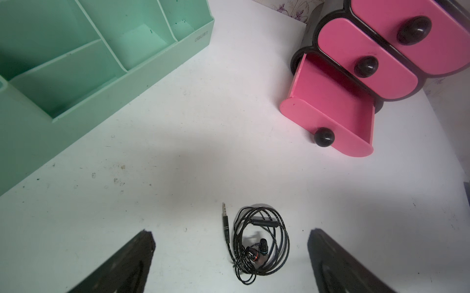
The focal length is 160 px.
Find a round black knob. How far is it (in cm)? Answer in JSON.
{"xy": [413, 31], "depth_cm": 20.3}
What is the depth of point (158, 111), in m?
0.223
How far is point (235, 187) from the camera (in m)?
0.224
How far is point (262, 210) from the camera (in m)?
0.220
